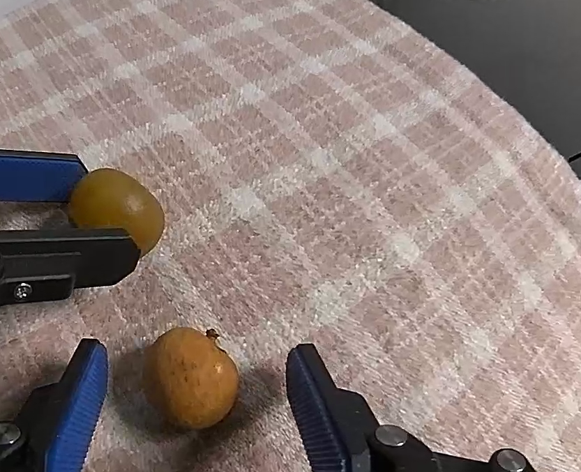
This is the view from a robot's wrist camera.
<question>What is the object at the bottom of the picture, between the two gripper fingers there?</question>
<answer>A round, brownish-orange fruit</answer>
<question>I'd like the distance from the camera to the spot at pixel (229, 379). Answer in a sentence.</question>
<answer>From the look of it, the spot at pixel (229, 379) is 11.2cm from the camera.</answer>
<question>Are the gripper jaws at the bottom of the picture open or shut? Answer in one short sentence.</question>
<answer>The gripper jaws at the bottom are open.</answer>
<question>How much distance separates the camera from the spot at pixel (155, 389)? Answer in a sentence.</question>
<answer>The z-distance from the camera to the spot at pixel (155, 389) is 10.8cm.</answer>
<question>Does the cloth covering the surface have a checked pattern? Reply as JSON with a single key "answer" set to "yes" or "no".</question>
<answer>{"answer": "yes"}</answer>
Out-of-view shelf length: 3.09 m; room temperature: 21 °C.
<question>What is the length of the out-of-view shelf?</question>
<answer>3.09 m</answer>
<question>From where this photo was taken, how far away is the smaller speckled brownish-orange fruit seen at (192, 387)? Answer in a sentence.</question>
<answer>Looking through the camera, the smaller speckled brownish-orange fruit seen at (192, 387) is about 10.6cm away.</answer>
